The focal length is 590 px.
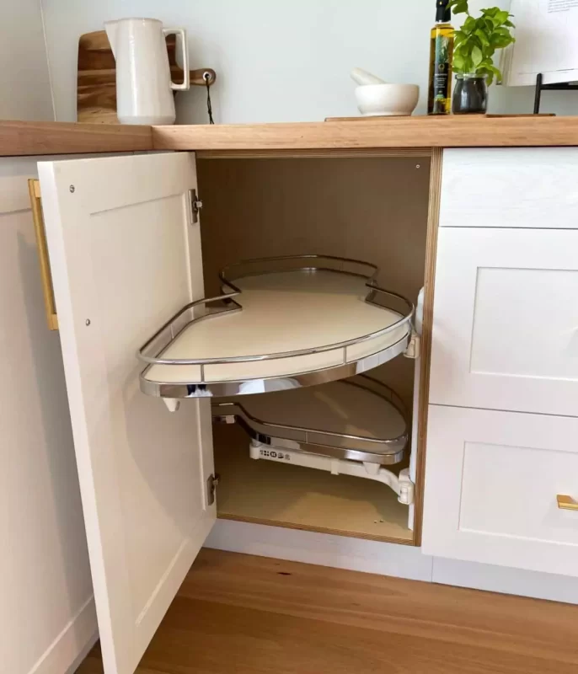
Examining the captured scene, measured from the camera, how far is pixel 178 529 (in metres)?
1.05

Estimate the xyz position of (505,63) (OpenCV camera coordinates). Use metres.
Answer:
(0.46, -0.58, 1.24)

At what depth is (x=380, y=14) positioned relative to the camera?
1309 millimetres

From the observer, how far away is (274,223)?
5.13 feet

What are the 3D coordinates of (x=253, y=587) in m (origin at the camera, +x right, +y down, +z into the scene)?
(-0.08, 0.53, 1.24)

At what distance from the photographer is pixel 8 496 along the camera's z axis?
0.77 m

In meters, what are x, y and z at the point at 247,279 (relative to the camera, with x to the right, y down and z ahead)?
(-0.10, -0.14, 1.45)

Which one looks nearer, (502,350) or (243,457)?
(502,350)

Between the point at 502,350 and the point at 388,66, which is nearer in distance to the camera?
the point at 502,350

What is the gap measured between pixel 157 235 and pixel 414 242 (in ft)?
2.53

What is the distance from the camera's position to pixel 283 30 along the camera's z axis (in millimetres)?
1368

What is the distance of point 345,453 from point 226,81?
0.93m

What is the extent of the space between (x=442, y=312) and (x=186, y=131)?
53 cm

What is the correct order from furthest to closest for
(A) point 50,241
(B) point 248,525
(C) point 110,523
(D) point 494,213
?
(B) point 248,525 > (D) point 494,213 > (C) point 110,523 > (A) point 50,241

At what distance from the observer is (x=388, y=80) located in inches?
53.0

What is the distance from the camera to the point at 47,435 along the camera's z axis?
839mm

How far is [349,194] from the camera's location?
1488mm

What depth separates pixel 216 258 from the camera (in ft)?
5.40

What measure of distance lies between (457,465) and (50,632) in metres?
0.72

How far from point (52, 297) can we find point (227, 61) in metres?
0.95

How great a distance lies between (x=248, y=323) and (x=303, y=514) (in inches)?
17.6

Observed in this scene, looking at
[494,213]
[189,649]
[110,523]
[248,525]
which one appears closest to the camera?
[110,523]

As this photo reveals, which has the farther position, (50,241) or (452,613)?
(452,613)
